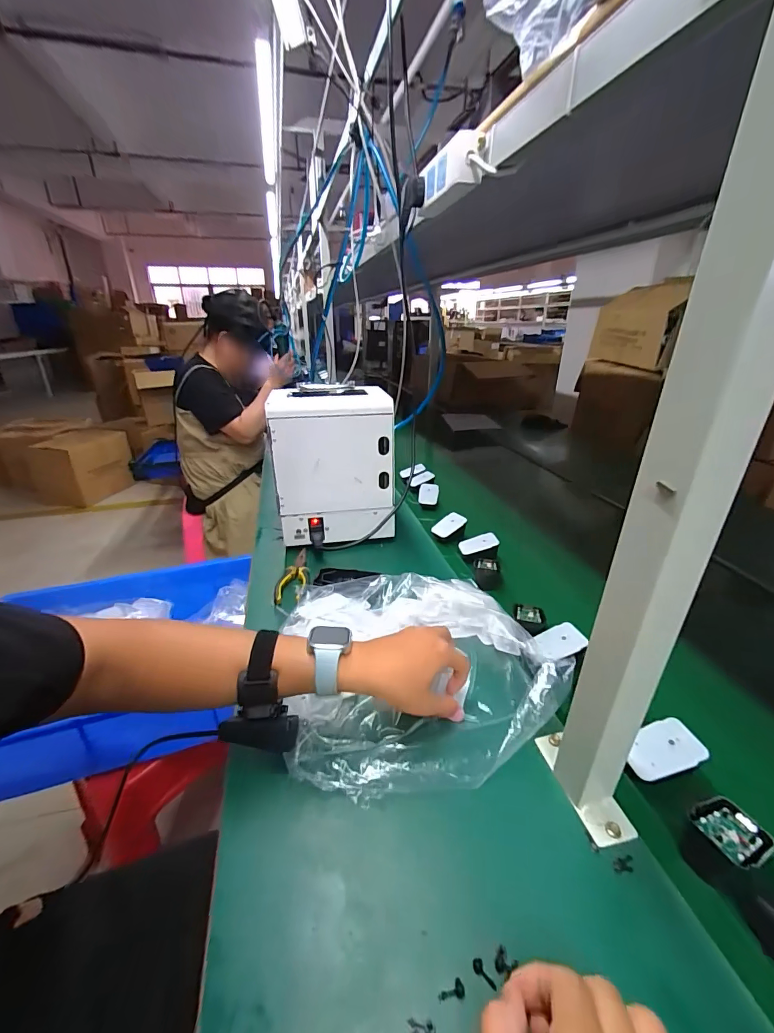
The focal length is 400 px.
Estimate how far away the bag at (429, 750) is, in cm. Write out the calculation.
Edge pixels: (291, 700), (565, 700)
True size ≈ 33.7 cm
Size in the image = 565 − 291 = 274 px
Depth = focal length × true size ÷ size in the image = 400 × 33.7 ÷ 274 = 49.2 cm
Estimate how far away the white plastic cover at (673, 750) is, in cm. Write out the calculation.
Edge pixels: (628, 766), (700, 740)
True size ≈ 7.4 cm
Size in the image = √((700 − 628)² + (766 − 740)²) = 77 px
Depth = focal length × true size ÷ size in the image = 400 × 7.4 ÷ 77 = 38.4 cm
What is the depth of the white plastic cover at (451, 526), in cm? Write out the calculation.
Edge pixels: (434, 537), (462, 516)
True size ≈ 7.1 cm
Size in the image = √((462 − 434)² + (537 − 516)²) = 35 px
Depth = focal length × true size ÷ size in the image = 400 × 7.1 ÷ 35 = 81.1 cm
